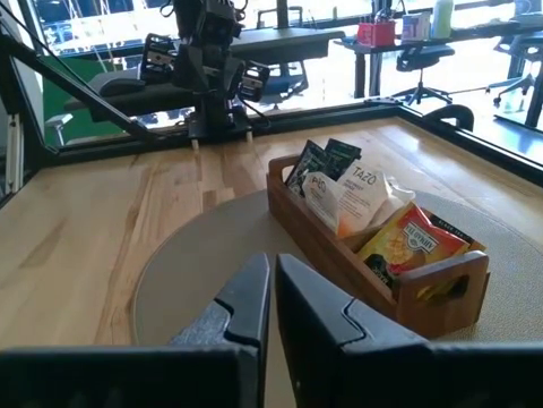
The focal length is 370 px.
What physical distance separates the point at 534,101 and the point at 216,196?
10.963 ft

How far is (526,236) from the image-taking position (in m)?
0.38

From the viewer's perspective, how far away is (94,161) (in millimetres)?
688

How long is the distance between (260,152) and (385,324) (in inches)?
23.60

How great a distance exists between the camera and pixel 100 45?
122.43 inches

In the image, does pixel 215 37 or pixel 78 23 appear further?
pixel 78 23

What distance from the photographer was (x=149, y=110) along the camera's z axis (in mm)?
952

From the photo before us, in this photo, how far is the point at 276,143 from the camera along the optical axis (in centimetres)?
69.2

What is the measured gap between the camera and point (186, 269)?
0.36 metres

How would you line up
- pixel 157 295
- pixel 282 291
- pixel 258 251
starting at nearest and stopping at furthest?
1. pixel 282 291
2. pixel 157 295
3. pixel 258 251

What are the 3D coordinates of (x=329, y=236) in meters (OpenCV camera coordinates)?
(0.050, 0.028, 0.322)

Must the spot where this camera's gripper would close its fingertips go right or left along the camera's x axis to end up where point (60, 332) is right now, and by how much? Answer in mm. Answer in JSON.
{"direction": "left", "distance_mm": 180}

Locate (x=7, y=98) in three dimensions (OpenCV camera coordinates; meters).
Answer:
(-0.473, -0.190, 0.616)

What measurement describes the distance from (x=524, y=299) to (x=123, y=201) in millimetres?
469

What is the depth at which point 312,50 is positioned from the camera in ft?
3.34

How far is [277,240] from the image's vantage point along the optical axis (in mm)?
398

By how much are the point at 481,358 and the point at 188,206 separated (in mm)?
468

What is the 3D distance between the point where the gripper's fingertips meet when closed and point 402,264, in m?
0.19

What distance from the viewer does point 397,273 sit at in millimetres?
269

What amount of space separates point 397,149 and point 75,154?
59.3 cm

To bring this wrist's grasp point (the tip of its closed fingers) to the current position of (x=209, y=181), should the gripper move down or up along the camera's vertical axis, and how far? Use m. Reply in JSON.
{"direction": "up", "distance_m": 0.052}

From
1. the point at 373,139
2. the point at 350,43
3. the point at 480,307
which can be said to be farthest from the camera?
the point at 350,43

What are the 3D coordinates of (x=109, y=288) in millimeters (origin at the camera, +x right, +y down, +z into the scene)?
(-157, 82, 342)

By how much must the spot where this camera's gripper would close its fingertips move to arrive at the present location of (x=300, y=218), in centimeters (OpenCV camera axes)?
(2.6, -0.5, 26.2)

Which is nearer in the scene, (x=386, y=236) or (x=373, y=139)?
(x=386, y=236)

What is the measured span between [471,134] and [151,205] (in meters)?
0.51

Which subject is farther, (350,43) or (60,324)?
(350,43)
